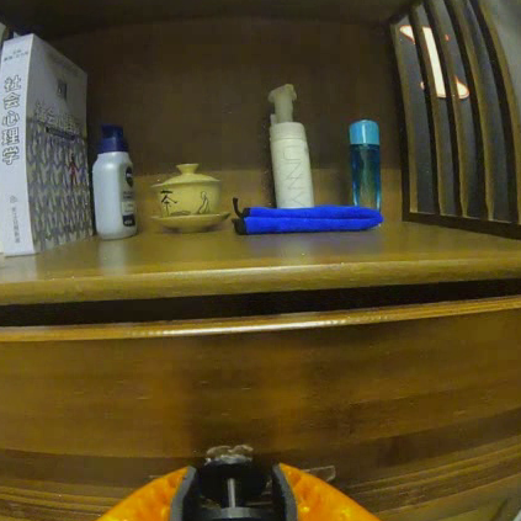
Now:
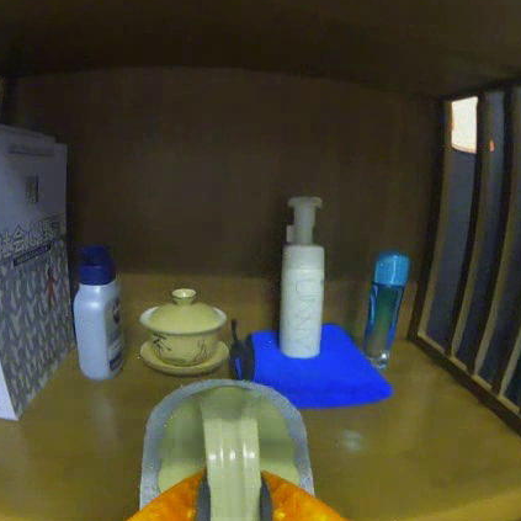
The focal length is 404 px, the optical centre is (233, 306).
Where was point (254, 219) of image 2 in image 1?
[246, 127]
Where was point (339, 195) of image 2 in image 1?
[314, 98]
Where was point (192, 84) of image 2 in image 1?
[183, 31]
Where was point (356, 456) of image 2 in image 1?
[352, 242]
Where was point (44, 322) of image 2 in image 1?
[66, 192]
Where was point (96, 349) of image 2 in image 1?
[111, 203]
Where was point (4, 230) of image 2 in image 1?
[42, 103]
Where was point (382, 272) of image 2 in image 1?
[356, 134]
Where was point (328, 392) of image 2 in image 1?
[323, 218]
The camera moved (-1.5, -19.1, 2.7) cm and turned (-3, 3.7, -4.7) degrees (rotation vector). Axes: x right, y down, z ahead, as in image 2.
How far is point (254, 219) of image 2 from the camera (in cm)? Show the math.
Same point in image 1: (246, 127)
Lens distortion: too large to triangulate
Estimated depth ≈ 44.2 cm
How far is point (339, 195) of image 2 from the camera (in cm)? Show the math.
Same point in image 1: (314, 98)
Lens distortion: too large to triangulate
Estimated depth ≈ 43.8 cm
